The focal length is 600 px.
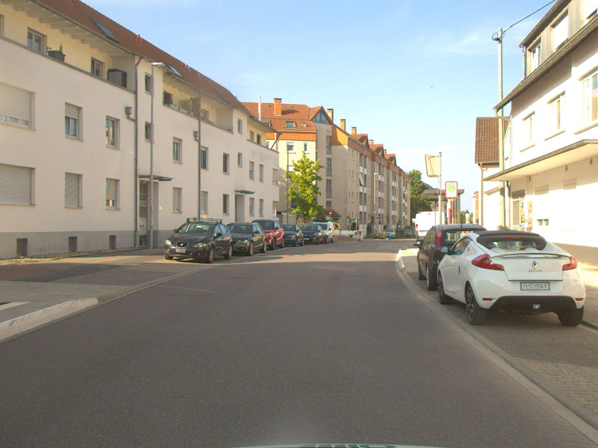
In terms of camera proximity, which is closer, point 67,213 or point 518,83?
point 67,213

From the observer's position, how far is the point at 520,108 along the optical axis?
1029 inches

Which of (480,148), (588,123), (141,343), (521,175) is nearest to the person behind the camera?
(141,343)

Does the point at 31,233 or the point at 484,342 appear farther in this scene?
the point at 31,233

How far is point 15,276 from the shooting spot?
612 inches

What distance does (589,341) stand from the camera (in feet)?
25.9

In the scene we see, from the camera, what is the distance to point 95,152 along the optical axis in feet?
88.9

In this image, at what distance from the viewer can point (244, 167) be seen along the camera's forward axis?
4616 cm

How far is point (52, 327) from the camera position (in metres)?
8.80

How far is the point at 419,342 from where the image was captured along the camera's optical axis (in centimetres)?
767

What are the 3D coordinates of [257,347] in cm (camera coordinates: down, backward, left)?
(143, -737, 50)

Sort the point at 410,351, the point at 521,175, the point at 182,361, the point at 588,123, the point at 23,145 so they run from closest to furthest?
1. the point at 182,361
2. the point at 410,351
3. the point at 588,123
4. the point at 23,145
5. the point at 521,175

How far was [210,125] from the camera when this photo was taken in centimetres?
3987

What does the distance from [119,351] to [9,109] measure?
17.9 meters

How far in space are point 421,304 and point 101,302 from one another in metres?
6.10

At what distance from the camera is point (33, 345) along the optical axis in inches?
299

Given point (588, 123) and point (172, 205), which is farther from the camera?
point (172, 205)

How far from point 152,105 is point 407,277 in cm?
1754

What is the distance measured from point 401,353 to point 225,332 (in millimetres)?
2532

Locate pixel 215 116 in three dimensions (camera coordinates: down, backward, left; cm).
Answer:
(-744, -4392, 607)

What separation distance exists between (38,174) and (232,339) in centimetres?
1832

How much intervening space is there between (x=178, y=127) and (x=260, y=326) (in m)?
28.0

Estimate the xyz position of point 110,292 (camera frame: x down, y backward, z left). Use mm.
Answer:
(1378, -12845, 3968)
